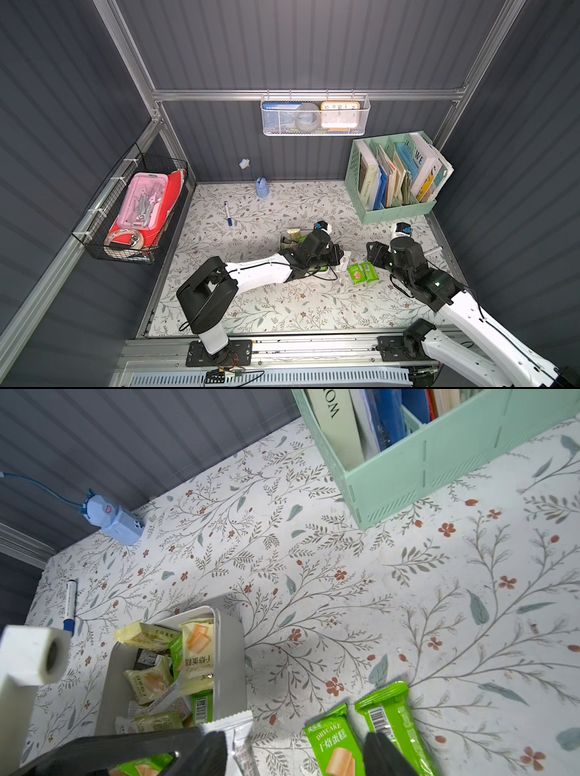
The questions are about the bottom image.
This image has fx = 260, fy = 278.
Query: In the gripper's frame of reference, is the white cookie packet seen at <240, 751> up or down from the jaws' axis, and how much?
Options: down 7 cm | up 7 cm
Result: down 7 cm
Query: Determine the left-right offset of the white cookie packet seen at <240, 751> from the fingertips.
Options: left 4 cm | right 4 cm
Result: left 4 cm
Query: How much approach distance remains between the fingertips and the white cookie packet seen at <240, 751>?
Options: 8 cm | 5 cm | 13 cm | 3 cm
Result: 5 cm
